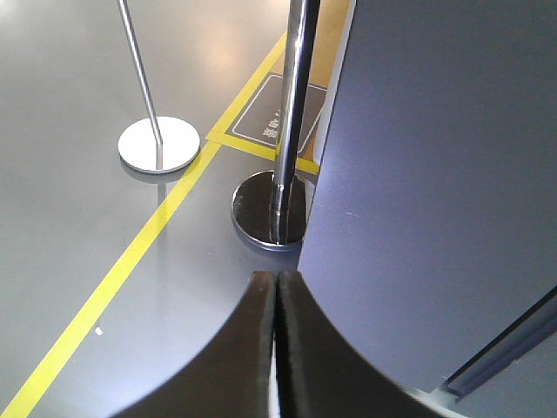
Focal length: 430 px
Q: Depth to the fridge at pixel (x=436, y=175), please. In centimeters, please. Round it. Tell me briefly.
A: It's roughly 57 centimeters from the lens.
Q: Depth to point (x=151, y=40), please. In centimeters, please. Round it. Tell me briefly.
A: It's roughly 199 centimeters from the lens.
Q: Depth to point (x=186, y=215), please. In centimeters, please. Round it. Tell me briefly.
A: It's roughly 132 centimeters from the lens.
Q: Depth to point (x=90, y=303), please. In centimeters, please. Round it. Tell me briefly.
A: It's roughly 111 centimeters from the lens.
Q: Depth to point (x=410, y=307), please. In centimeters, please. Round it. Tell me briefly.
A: It's roughly 80 centimeters from the lens.
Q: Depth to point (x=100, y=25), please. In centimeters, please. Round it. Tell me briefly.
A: It's roughly 205 centimeters from the lens.
